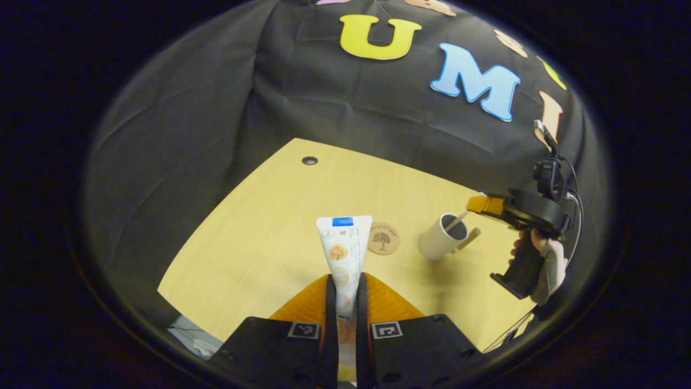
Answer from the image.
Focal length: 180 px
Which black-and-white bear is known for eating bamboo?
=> The giant panda
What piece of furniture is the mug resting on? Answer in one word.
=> Table
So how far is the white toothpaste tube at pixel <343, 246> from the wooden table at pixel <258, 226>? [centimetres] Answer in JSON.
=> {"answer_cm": 36.4}
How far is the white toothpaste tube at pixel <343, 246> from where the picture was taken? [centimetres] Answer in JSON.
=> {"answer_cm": 11.1}
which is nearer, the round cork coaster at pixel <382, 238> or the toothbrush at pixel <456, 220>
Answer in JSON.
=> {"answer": "toothbrush"}
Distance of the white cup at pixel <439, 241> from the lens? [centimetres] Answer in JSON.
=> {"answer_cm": 35.1}
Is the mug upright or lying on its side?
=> The mug is standing upright.
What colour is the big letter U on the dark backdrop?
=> The letter U is yellow.
